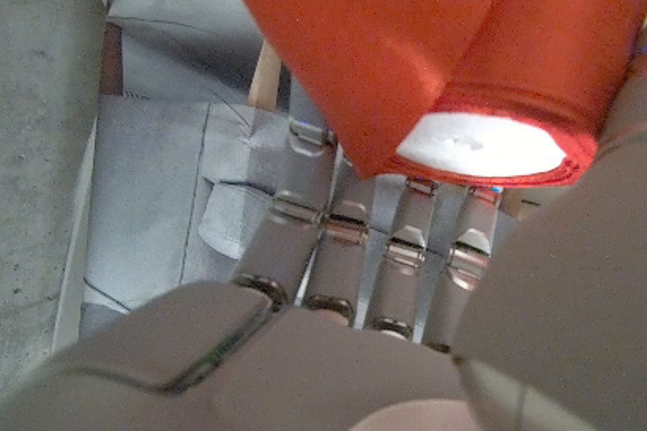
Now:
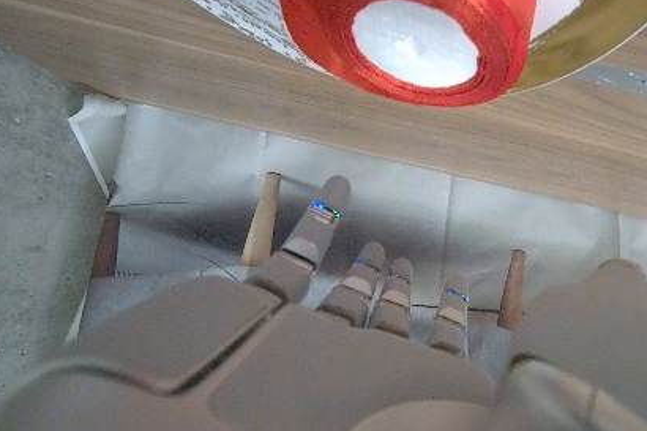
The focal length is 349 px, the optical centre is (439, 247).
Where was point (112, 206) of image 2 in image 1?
[112, 16]
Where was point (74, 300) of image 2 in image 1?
[87, 116]
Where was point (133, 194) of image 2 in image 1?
[132, 6]
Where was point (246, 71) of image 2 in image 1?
out of view
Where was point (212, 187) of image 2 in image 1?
[215, 11]
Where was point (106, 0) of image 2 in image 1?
out of view
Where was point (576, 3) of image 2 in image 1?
out of view
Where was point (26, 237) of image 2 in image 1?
[28, 38]
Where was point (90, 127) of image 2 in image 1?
out of view
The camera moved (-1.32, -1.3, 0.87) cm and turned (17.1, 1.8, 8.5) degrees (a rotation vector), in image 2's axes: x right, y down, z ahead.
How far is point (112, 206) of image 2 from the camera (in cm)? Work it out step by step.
Same point in image 1: (112, 16)
Lens distortion: small, but non-square pixels can throw off triangulation
Estimated depth ≈ 42.9 cm
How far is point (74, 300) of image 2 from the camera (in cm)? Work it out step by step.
Same point in image 1: (87, 116)
Lens distortion: small, but non-square pixels can throw off triangulation
Estimated depth ≈ 48.6 cm
